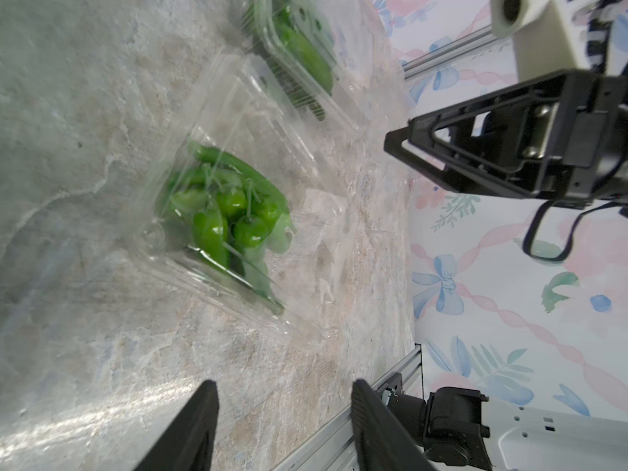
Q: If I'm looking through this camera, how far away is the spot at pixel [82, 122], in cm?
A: Depth: 12.9 cm.
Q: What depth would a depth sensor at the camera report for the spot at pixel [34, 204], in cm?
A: 11.0 cm from the camera.
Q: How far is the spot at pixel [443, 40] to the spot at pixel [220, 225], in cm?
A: About 83.8 cm, straight-line.
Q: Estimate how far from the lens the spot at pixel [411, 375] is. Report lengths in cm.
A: The spot at pixel [411, 375] sits about 62.4 cm away.
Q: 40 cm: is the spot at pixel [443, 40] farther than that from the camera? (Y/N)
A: Y.
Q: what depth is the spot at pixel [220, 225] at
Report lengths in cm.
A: It's roughly 14.7 cm from the lens.
